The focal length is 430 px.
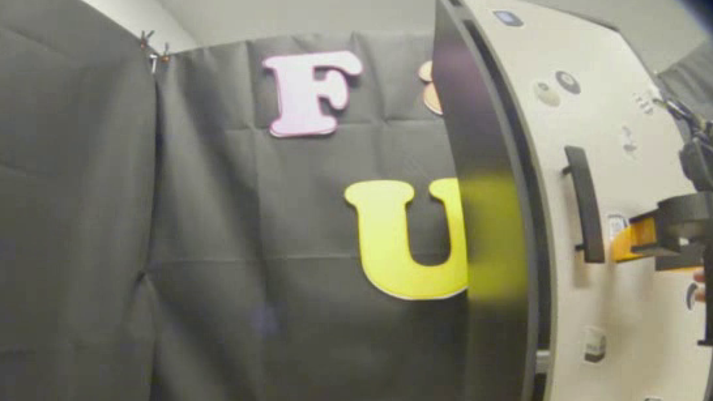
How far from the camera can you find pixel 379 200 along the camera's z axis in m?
1.089

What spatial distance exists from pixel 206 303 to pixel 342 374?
396 mm

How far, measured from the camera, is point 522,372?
0.502 m

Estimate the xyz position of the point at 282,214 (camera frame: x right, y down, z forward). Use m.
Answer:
(-0.190, 0.043, 1.068)

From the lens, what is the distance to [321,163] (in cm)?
113.2

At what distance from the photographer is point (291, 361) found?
3.063 feet

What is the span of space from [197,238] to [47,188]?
1.400ft

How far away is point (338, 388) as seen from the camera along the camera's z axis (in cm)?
91.8

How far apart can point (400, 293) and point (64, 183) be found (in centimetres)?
82.2

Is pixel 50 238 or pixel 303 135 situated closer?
pixel 50 238

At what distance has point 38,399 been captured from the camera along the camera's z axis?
0.495 m

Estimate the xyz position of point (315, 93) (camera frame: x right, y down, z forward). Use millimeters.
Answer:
(-98, -363, 1225)

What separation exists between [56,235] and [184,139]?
22.07 inches

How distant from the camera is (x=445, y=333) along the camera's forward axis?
96.0 centimetres

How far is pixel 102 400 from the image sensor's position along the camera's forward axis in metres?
0.662

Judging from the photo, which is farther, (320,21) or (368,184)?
(320,21)

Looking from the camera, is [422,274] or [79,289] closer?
[79,289]
